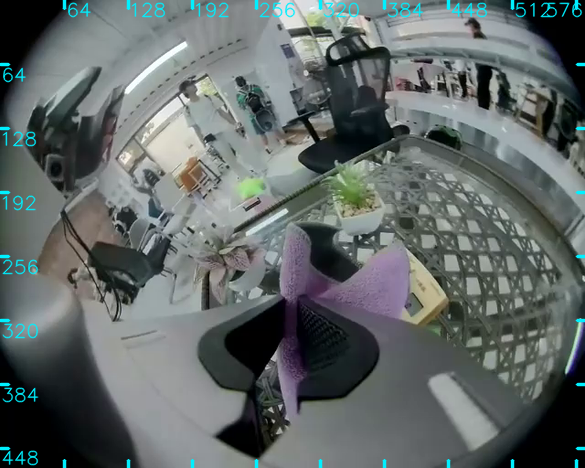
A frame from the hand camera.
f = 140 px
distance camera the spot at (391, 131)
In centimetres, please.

Maybe 63 centimeters.

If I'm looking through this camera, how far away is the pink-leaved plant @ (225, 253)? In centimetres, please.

Somewhere near 14 centimeters.

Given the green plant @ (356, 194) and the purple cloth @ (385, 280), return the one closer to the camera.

The purple cloth is nearer.

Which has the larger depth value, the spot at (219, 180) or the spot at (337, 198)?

I think the spot at (219, 180).

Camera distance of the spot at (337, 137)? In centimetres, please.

The depth is 92 centimeters.

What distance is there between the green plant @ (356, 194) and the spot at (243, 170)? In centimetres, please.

It comes to 205 centimeters.

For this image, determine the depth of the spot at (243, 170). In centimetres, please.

About 184 centimeters.

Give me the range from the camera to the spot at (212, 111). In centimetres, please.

Depth: 106 centimeters.

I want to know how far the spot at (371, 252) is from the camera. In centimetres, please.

It's roughly 17 centimeters from the lens.

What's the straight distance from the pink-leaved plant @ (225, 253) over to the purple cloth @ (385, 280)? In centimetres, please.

About 16 centimeters.

